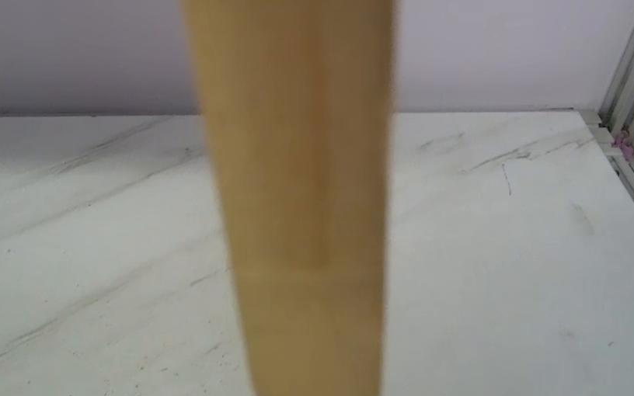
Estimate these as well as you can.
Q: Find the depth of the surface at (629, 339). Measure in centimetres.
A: I'd estimate 37.2 centimetres.
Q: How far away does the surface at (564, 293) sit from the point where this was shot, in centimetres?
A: Estimated at 39.5 centimetres.
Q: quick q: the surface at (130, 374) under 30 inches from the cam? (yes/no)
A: yes
